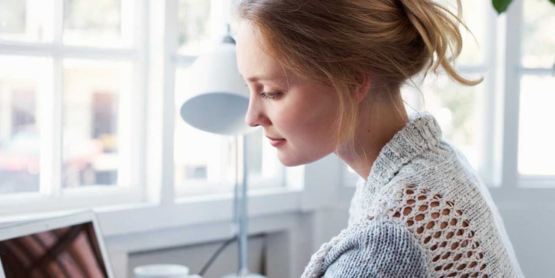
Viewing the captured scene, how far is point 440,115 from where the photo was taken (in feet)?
9.06

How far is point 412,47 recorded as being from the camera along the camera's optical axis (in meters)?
1.15

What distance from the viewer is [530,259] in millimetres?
2717

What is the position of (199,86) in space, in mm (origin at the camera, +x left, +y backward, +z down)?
(153, -1547, -104)

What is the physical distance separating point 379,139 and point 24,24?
3.33ft

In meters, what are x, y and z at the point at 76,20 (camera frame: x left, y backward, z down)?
(0.50, -1.92, -0.29)

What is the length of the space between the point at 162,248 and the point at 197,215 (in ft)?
0.41

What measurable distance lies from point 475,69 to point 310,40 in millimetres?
1741

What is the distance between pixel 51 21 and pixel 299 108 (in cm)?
93

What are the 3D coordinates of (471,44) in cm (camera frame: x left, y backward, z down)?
(-66, -277, -32)

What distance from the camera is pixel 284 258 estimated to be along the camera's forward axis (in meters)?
2.36

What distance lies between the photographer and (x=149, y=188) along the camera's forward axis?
1988mm

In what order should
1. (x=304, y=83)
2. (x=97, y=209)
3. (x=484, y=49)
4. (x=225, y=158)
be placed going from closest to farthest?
1. (x=304, y=83)
2. (x=97, y=209)
3. (x=225, y=158)
4. (x=484, y=49)

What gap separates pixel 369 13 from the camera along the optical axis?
1.10m

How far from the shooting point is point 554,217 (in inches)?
107

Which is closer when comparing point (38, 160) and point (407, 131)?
point (407, 131)

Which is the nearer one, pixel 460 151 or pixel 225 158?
pixel 460 151

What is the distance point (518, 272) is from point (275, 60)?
47 cm

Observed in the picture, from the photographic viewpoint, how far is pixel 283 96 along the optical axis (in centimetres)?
113

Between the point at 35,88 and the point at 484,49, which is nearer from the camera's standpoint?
the point at 35,88

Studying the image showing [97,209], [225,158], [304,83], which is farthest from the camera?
[225,158]

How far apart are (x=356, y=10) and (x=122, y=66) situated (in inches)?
41.0

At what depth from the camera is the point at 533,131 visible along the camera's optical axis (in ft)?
9.37
